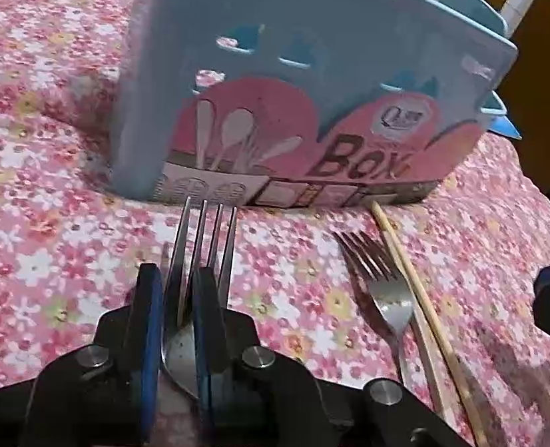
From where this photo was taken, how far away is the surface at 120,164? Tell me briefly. 14.9 centimetres.
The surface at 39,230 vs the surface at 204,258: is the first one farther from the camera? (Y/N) N
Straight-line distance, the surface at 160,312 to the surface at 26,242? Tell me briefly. Estimated: 6.0 centimetres.
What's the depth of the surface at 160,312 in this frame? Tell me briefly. Around 10.1 centimetres.
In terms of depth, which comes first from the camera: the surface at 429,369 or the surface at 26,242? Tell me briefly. It's the surface at 26,242.
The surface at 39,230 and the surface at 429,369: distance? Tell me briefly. Around 16.4 centimetres, point to point.
